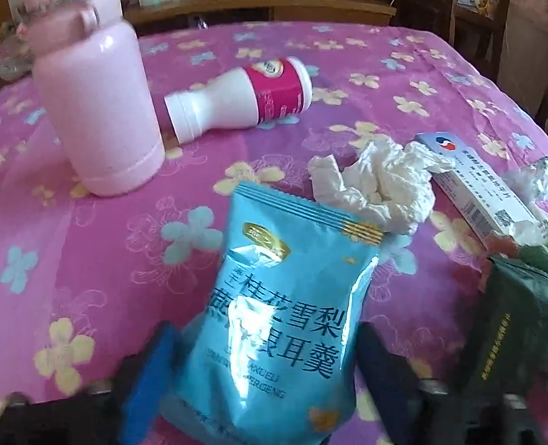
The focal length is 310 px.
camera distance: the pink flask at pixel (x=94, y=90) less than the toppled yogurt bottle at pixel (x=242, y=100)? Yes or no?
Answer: yes
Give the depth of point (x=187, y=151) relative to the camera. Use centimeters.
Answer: 21.7 centimeters
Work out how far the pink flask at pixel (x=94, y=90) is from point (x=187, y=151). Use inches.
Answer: 3.6 inches
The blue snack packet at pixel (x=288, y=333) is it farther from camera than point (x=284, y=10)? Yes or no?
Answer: no
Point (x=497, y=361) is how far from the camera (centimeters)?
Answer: 9.9 centimeters
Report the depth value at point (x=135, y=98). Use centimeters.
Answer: 15.9 centimeters
